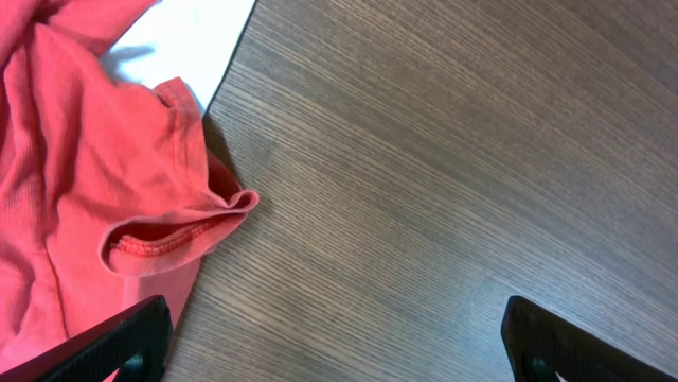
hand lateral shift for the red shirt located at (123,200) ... left 11.3 centimetres
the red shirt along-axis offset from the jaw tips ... 8.8 centimetres
